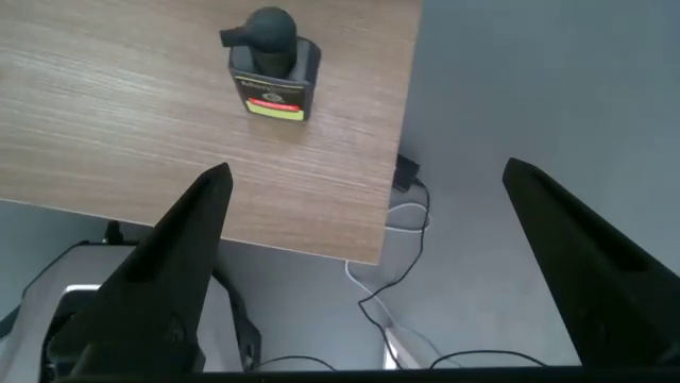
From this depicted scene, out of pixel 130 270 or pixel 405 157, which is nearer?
pixel 130 270

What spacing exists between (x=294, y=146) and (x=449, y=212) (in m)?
0.886

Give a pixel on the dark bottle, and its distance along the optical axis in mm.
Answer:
(271, 69), 233 mm

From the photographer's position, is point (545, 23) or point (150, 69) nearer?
point (150, 69)

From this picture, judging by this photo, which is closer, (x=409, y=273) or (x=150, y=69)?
(x=150, y=69)

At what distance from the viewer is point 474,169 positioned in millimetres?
1146

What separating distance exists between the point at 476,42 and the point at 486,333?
0.967 metres

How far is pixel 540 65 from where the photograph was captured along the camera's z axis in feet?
3.974

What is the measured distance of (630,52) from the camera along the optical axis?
49.81 inches

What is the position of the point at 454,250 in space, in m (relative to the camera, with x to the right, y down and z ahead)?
(0.369, 0.197, 1.108)

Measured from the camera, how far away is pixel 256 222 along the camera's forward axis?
32.7 centimetres

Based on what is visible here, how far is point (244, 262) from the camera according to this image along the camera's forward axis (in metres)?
1.023

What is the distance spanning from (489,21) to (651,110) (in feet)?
2.270

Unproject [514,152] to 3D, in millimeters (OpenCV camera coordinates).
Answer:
(596, -122, 1170)

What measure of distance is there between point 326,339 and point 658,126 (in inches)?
55.23

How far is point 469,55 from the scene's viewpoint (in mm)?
1182

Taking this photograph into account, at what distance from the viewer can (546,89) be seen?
3.962 ft

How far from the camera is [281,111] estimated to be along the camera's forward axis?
307 millimetres
